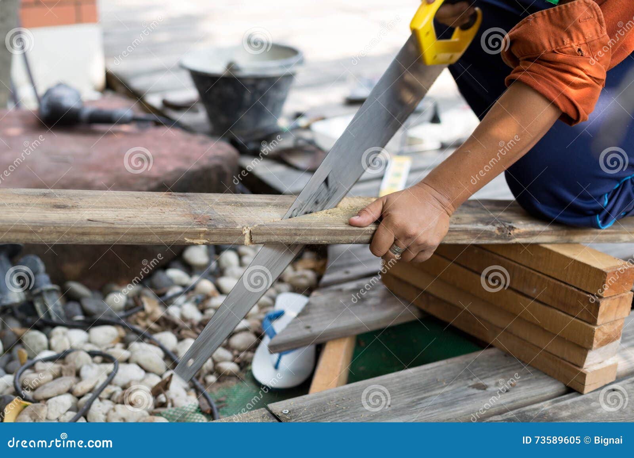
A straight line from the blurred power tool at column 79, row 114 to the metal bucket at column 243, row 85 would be 1.1 feet long.
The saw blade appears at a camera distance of 4.0 feet.
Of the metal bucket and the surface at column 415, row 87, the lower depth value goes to the surface at column 415, row 87.
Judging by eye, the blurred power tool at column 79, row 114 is 6.2 feet from the camera.
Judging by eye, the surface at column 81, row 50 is 7.5 feet from the camera.
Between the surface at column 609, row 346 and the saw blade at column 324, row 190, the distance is 1.4 feet.
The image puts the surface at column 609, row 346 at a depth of 4.2 feet.
